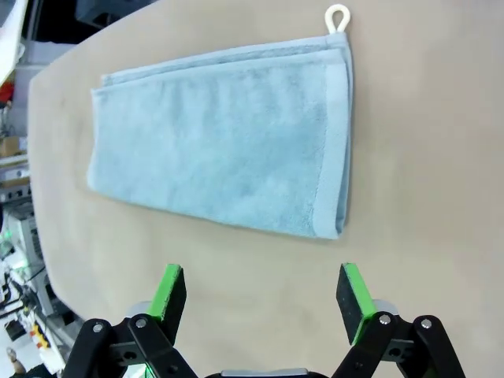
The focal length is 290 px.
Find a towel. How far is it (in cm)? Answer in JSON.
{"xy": [227, 170], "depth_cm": 28.4}
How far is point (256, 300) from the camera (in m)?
0.30
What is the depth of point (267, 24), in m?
0.24
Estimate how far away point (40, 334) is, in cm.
125.7
